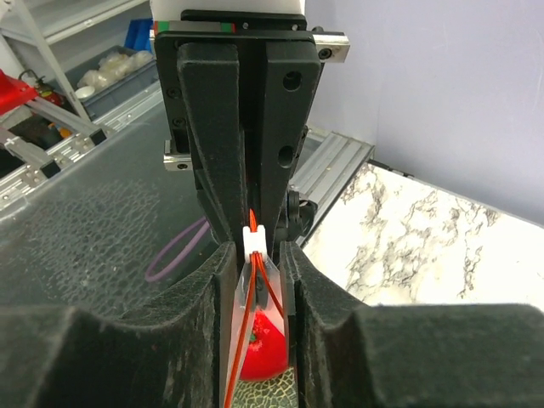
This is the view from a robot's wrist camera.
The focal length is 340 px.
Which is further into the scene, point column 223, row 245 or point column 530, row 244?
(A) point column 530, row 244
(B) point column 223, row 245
A
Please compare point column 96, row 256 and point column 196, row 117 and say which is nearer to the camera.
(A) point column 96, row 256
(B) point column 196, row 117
B
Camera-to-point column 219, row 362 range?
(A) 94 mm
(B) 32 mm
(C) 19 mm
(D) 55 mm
A
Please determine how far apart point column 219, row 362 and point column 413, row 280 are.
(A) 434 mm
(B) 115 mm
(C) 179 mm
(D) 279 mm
A
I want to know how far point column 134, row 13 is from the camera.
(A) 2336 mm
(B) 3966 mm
A
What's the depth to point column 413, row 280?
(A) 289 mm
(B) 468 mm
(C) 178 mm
B
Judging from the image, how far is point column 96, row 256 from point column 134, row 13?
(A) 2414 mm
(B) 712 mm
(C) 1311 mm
A
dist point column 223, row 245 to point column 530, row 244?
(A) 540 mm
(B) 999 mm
A
